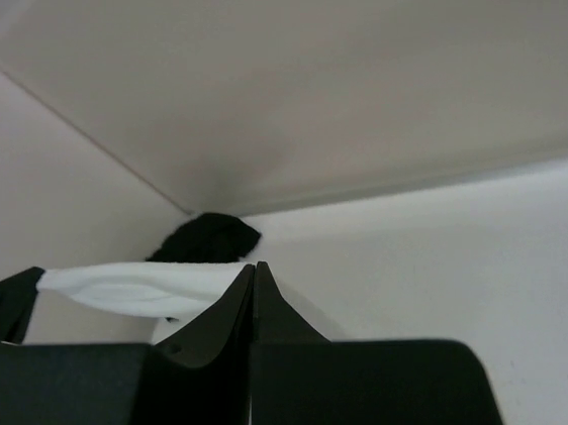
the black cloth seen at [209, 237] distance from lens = 0.828 m
